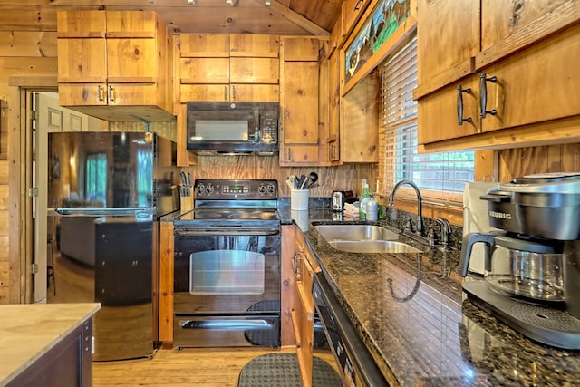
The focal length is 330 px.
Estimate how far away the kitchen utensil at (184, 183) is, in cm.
300.0
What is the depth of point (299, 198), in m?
2.758
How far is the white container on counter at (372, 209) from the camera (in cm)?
226.0
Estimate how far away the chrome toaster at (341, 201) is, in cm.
295.3
